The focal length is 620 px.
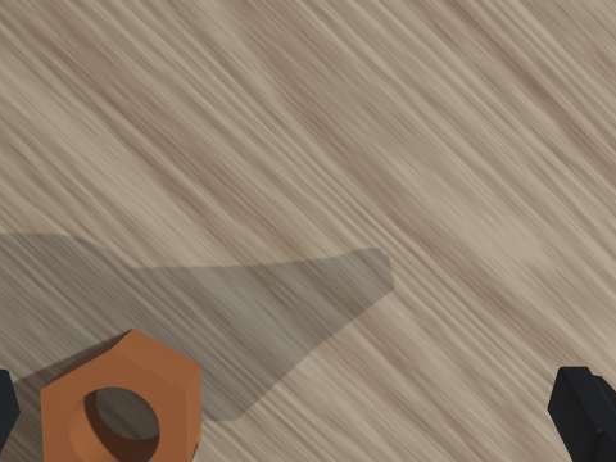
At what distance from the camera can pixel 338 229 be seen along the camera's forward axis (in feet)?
0.579

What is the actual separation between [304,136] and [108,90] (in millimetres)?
56

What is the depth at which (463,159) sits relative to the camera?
174 millimetres

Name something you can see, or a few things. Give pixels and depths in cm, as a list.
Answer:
- nut (134, 371): 16.1 cm

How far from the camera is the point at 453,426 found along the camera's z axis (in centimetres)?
18.3

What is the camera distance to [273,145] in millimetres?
174

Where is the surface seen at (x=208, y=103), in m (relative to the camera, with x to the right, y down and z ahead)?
(-0.028, -0.035, 0.173)

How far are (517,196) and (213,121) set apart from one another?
87mm

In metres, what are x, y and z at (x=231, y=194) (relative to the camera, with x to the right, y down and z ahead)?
(-0.022, -0.010, 0.176)

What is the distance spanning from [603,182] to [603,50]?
0.117ft

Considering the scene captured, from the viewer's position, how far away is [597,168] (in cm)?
17.4

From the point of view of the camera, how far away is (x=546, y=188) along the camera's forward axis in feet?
0.572

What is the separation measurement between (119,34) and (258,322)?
0.089 m

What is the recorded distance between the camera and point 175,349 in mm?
181

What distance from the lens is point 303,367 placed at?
0.182m
